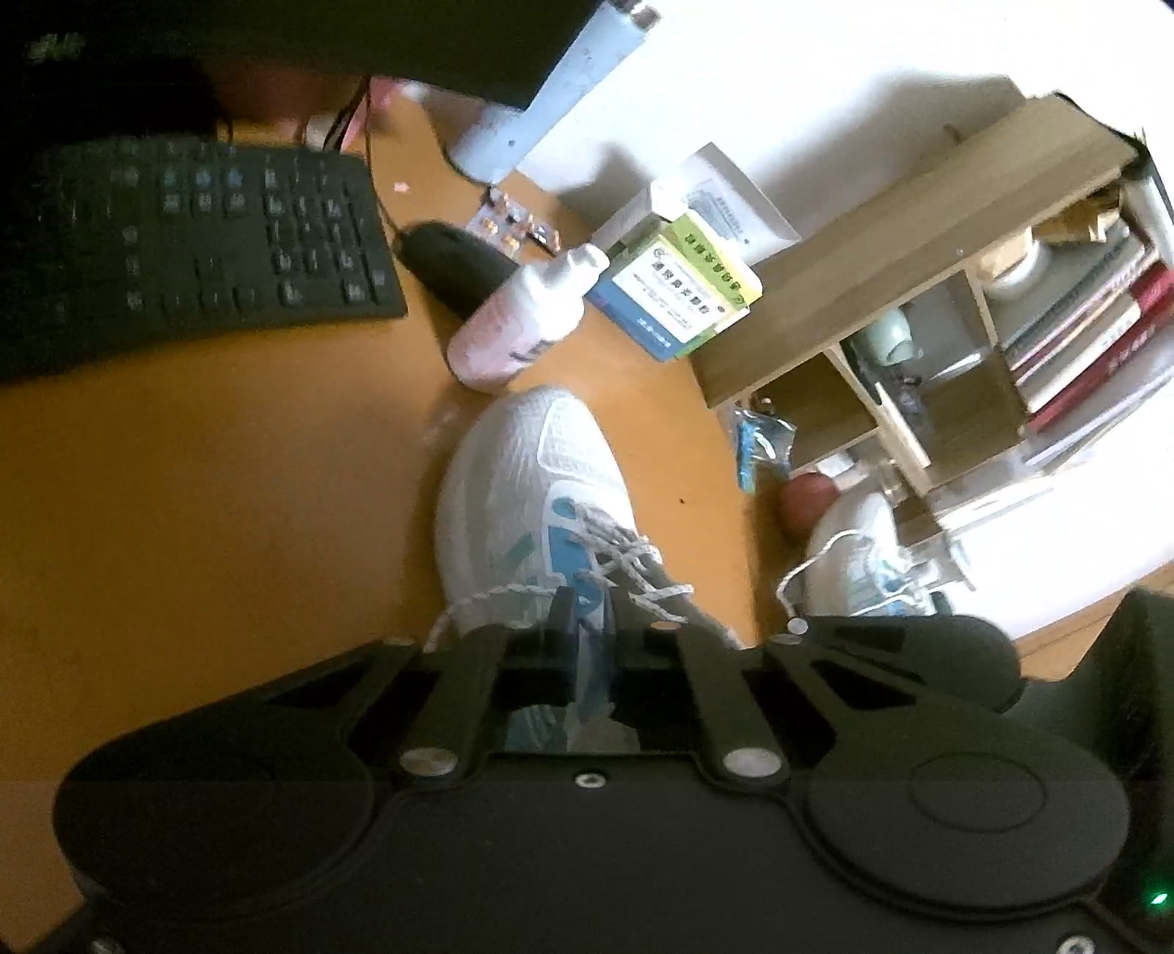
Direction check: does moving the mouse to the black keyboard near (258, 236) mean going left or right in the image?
left
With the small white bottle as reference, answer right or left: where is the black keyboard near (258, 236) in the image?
left
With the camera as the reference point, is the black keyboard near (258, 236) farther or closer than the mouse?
closer
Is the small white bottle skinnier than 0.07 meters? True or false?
true
